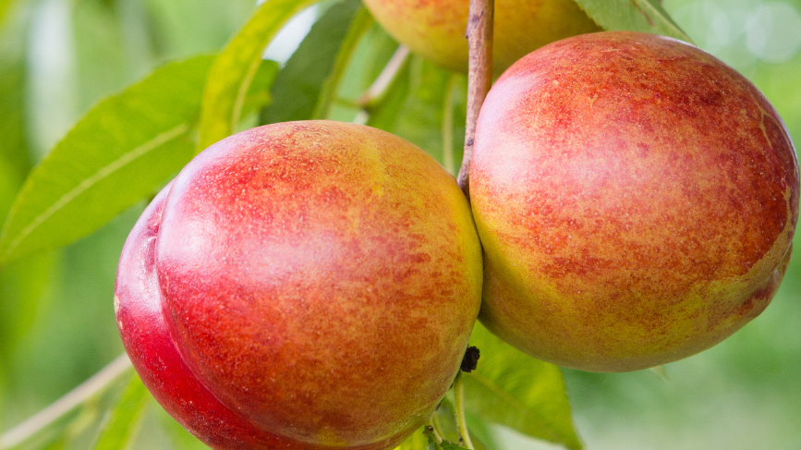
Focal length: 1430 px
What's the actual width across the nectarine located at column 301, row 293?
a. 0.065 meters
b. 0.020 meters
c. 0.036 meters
a
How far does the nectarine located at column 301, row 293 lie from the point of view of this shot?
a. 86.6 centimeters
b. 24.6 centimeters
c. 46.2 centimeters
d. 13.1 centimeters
b
